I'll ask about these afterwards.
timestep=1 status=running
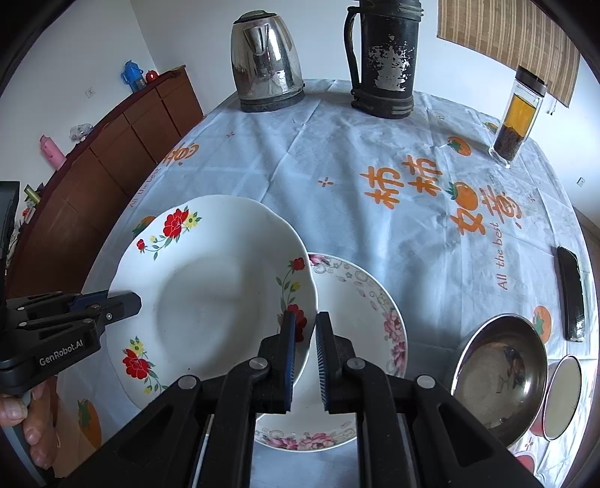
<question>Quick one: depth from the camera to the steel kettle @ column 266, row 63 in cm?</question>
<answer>35.5 cm.</answer>
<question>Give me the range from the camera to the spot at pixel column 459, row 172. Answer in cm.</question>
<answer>29.8 cm.</answer>
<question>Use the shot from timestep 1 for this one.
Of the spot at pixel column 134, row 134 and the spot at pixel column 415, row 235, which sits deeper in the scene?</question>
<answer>The spot at pixel column 134, row 134.</answer>
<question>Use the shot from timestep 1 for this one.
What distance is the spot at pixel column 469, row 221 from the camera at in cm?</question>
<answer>25.3 cm.</answer>
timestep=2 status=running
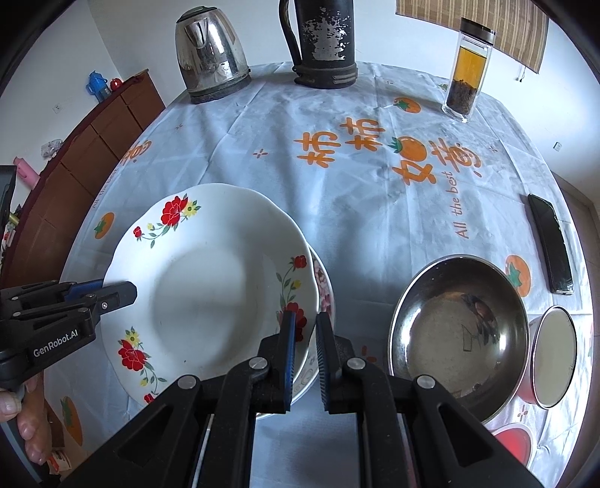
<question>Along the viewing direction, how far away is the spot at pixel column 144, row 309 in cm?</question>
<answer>16.2 cm.</answer>
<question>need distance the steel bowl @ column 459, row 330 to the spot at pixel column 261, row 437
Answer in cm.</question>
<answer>19.3 cm.</answer>
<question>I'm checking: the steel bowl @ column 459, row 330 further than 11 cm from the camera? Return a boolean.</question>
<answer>True</answer>
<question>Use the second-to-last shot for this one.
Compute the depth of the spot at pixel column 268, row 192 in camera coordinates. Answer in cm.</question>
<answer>31.1 cm.</answer>
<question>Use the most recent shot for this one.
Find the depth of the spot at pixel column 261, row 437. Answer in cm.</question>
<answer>15.4 cm.</answer>
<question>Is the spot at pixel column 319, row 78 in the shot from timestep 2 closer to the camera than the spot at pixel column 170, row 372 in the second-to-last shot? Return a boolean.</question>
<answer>False</answer>
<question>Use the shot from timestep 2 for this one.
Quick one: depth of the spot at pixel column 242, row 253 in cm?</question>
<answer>17.3 cm.</answer>
